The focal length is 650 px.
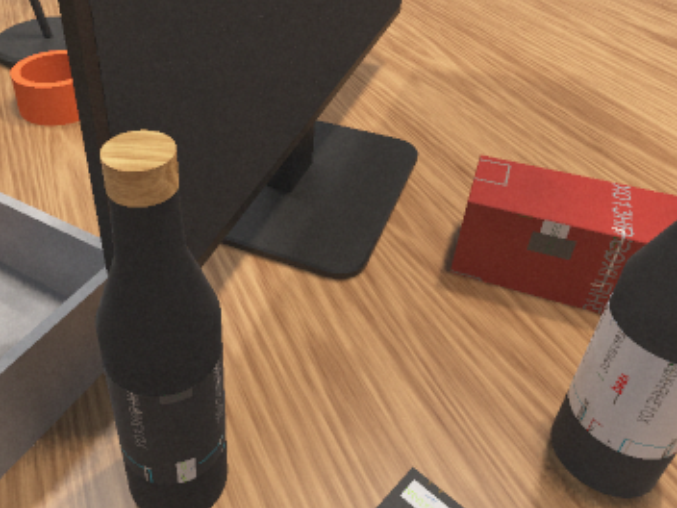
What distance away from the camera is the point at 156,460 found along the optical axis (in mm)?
333

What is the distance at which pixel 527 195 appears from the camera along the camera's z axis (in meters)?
0.513

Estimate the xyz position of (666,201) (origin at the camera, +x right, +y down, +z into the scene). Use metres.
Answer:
(0.236, -0.042, 0.521)

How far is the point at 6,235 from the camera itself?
476 mm

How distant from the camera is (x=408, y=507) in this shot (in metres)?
0.390

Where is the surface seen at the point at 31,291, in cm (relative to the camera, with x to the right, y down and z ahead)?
(-24.2, 3.1, 48.5)

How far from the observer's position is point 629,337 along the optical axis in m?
0.356

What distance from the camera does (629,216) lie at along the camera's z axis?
0.503m

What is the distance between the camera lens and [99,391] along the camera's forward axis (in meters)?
0.430

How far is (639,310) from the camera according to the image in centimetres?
34.5

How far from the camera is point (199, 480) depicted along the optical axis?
1.168ft

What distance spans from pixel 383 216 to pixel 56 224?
279 mm

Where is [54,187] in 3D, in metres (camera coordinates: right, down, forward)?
(-0.275, -0.063, 0.590)
